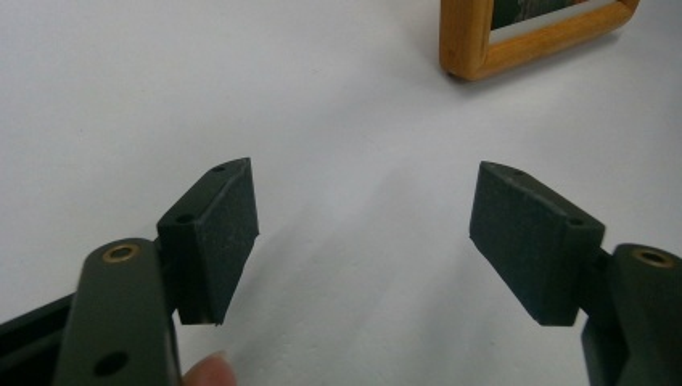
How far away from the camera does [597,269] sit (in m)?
0.068

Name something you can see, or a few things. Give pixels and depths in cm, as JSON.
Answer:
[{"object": "white tabletop", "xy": [243, 89], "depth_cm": 16.1}]

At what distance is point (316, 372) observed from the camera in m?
0.107

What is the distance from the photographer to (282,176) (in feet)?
0.460

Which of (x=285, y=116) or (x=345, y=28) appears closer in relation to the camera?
(x=285, y=116)

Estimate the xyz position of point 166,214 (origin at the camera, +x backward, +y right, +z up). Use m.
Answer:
(-0.073, -0.037, -0.005)

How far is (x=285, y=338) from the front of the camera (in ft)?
0.363

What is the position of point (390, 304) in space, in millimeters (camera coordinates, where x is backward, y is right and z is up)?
(-118, 17, -38)

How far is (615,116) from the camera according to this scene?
0.171 meters

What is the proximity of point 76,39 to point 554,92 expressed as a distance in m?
0.238

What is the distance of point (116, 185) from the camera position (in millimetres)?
132

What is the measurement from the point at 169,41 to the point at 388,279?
155 mm

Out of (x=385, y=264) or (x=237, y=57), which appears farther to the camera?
(x=237, y=57)

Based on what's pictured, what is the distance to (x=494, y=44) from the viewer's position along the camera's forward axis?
159mm

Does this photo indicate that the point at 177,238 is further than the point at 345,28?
No

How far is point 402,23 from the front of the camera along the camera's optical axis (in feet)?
0.638

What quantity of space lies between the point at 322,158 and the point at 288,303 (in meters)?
0.060
